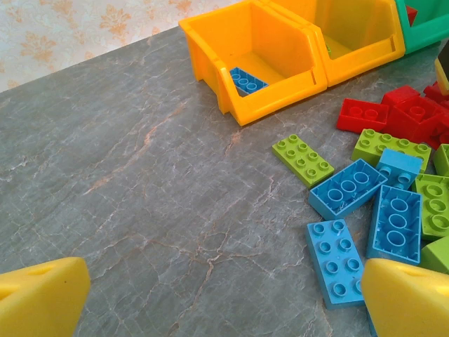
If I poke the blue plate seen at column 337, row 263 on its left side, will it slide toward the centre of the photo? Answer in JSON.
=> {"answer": "no"}
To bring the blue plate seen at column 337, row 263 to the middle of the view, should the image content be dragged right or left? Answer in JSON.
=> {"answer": "left"}
